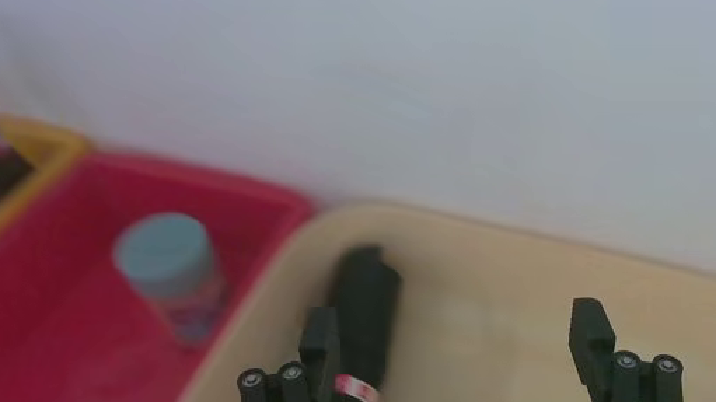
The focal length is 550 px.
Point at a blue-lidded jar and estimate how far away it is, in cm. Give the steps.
Location: (164, 252)
Opposite edges: (147, 300), (212, 245)
Size in the image = √((212 - 147)² + (300 - 245)²) = 85 px
True size ≈ 4.7 cm
Depth = focal length · true size / size in the image = 550 · 4.7 / 85 = 30.4 cm
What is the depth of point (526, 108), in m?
0.277
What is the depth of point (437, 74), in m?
0.282
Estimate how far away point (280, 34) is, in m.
0.300
